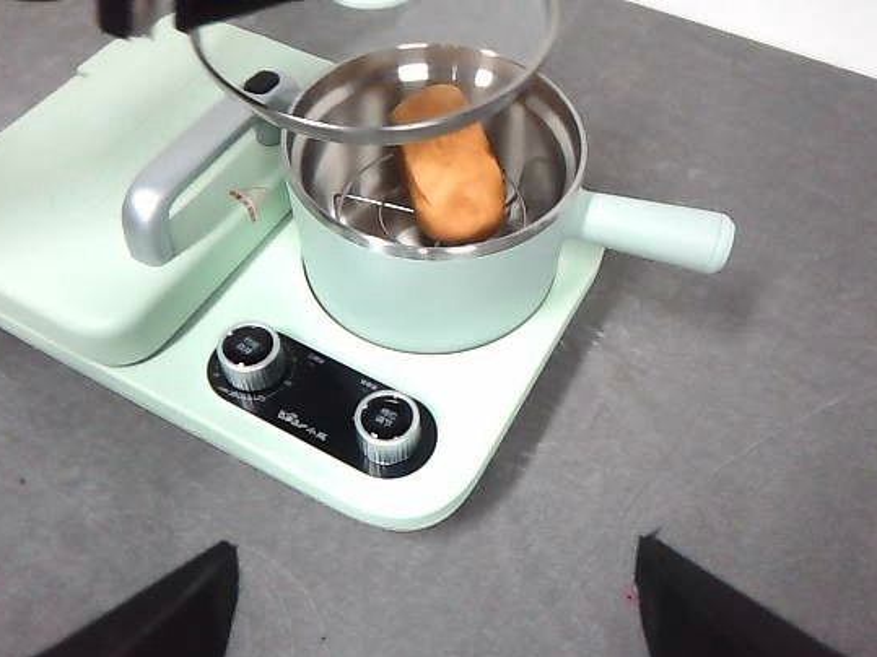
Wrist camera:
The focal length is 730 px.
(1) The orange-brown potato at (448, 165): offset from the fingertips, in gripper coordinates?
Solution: Right 0.3 inches, up 1.7 inches and forward 11.1 inches
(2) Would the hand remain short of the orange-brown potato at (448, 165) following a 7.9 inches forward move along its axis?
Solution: Yes
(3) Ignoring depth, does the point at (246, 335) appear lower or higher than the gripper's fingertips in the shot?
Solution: Higher
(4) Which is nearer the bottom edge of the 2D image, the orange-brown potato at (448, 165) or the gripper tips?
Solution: The gripper tips
